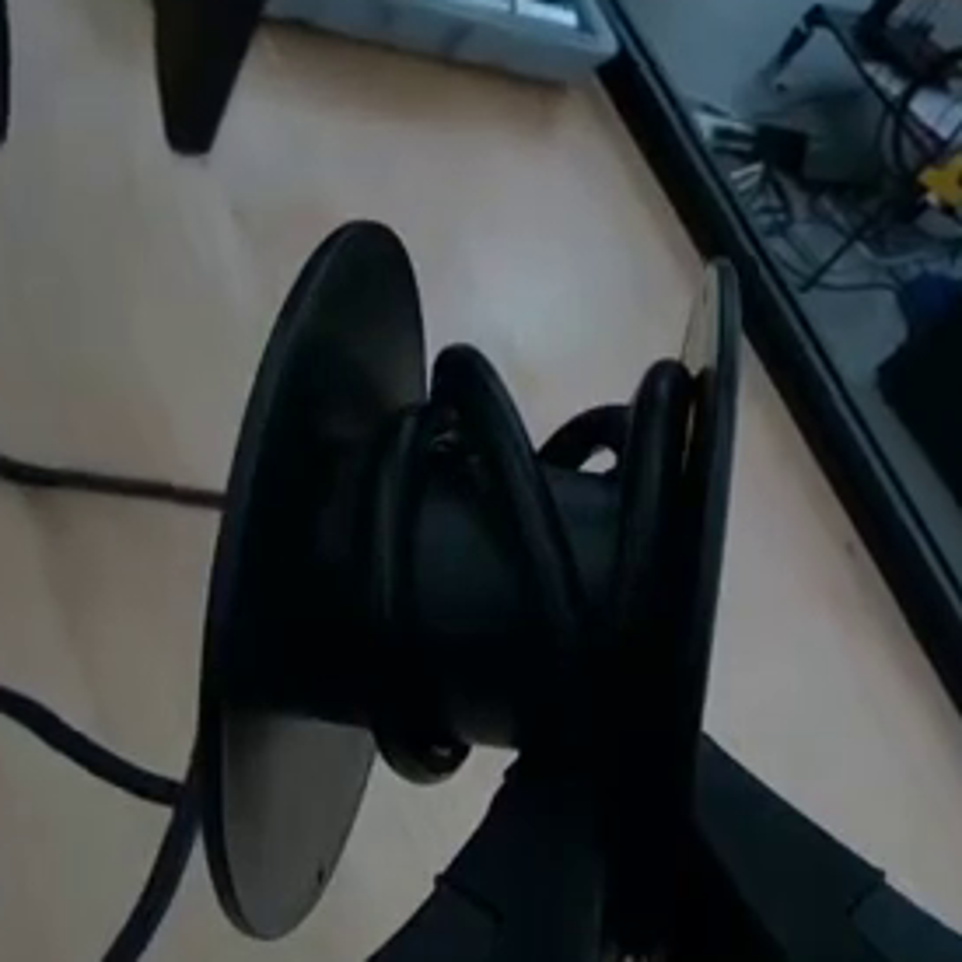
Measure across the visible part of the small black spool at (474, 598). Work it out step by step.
Actual size ≈ 4.3 cm
Edge pixels: (215, 569), (713, 625)
Size in pixels = sqrt((713 - 215)^2 + (625 - 569)^2) = 501 px
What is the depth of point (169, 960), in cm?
22.5
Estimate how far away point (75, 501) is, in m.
0.262
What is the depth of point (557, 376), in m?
0.381
